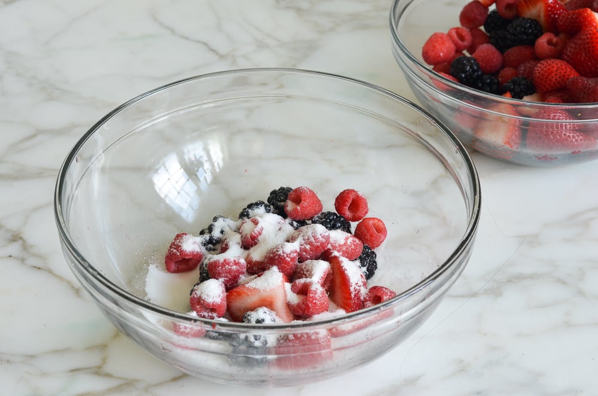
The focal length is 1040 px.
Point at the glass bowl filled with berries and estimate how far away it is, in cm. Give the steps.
Location: (267, 221)
Opposite edges: (58, 224), (476, 218)
Size in pixels = √((476 - 58)² + (224 - 218)²) = 418 px
Real size ≈ 26.4 cm
Depth = focal length · real size / size in pixels = 1040 · 26.4 / 418 = 65.7 cm
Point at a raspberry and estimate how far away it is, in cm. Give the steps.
Location: (311, 241)
Opposite edges: (299, 250), (327, 230)
Size in pixels = √((327 - 299)² + (250 - 230)²) = 34 px
Real size ≈ 2.1 cm
Depth = focal length · real size / size in pixels = 1040 · 2.1 / 34 = 64.2 cm
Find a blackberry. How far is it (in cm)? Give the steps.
Location: (332, 221)
Opposite edges: (313, 216), (350, 226)
Size in pixels = √((350 - 313)² + (226 - 216)²) = 38 px
Real size ≈ 2.4 cm
Depth = focal length · real size / size in pixels = 1040 · 2.4 / 38 = 65.7 cm
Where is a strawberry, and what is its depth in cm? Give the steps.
Location: (260, 296)
Opposite edges: (226, 303), (286, 291)
Size in pixels = √((286 - 226)² + (303 - 291)²) = 61 px
Real size ≈ 3.4 cm
Depth = focal length · real size / size in pixels = 1040 · 3.4 / 61 = 58.0 cm
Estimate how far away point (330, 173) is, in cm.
71.5
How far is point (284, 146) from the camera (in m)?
0.725
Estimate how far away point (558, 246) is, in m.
0.684
